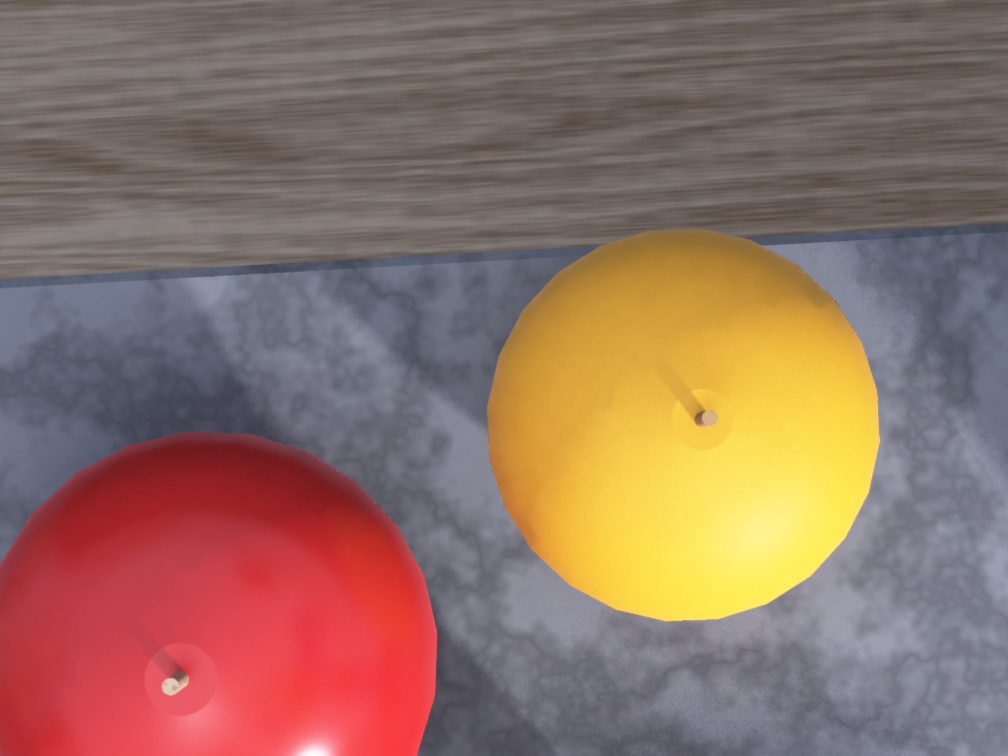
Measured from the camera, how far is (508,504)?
1.093 ft

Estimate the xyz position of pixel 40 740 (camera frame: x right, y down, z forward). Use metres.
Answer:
(-0.072, 0.056, 0.304)

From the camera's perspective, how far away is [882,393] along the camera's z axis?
373mm

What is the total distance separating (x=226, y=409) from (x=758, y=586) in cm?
10.9

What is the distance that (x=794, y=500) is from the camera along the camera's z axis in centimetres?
31.5

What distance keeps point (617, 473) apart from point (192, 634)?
0.233 ft

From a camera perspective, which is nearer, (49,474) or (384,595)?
(384,595)

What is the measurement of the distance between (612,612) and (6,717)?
4.59 inches

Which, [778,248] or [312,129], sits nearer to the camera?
[778,248]

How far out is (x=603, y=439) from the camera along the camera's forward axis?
0.312m

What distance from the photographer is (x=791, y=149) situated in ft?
3.288

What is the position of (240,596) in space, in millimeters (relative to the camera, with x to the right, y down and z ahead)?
(-40, 33, 301)

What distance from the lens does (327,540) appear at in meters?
0.311

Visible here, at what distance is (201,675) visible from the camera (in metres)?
0.298

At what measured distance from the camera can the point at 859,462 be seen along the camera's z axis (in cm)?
32.3

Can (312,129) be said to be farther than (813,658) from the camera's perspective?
Yes

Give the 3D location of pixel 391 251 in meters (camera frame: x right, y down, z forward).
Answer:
(-0.057, -0.064, 0.996)

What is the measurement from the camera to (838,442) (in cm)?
31.8

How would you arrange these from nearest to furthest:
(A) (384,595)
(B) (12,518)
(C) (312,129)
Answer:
1. (A) (384,595)
2. (B) (12,518)
3. (C) (312,129)

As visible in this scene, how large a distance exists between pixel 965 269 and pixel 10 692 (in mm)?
192

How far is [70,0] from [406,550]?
735mm

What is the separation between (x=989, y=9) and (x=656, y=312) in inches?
29.51

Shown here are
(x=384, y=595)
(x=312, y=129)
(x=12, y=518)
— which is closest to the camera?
(x=384, y=595)
